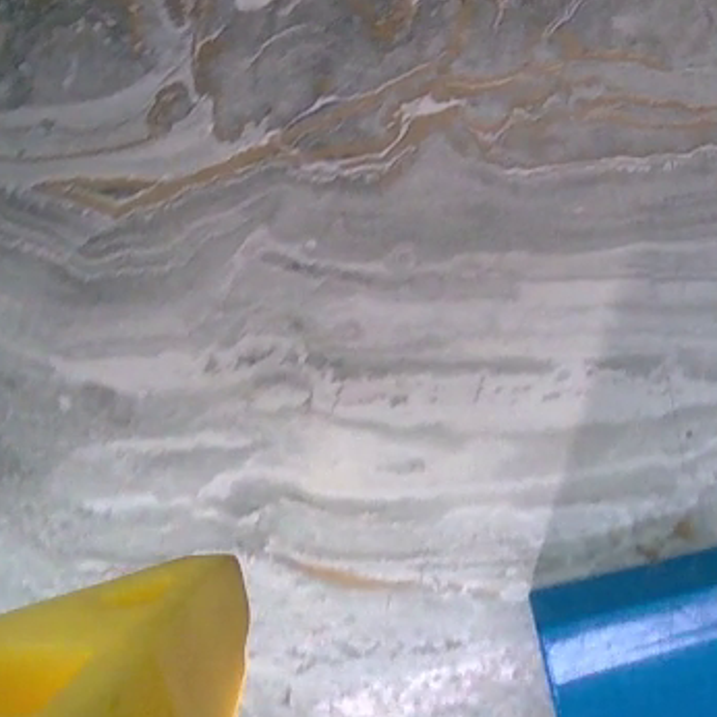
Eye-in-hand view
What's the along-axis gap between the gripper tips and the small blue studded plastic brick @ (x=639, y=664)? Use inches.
1.1 inches

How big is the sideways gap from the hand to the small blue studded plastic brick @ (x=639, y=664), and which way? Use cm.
right by 2.6 centimeters

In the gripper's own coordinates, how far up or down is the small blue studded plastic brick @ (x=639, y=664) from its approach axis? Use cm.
down by 4.3 centimeters

